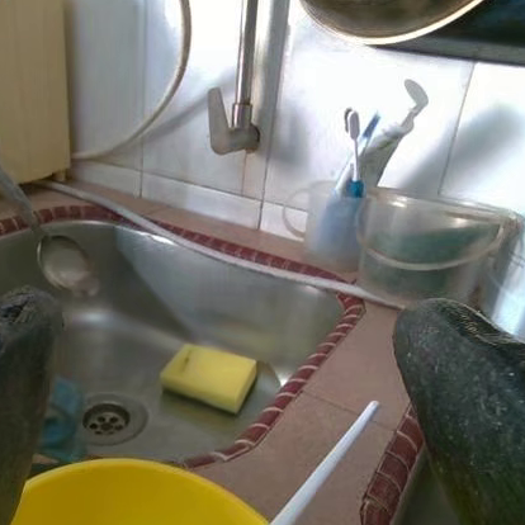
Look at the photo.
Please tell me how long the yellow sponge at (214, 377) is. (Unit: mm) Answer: Roughly 96 millimeters at its longest.
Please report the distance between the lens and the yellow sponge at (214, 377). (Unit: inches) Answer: Its depth is about 22.3 inches.
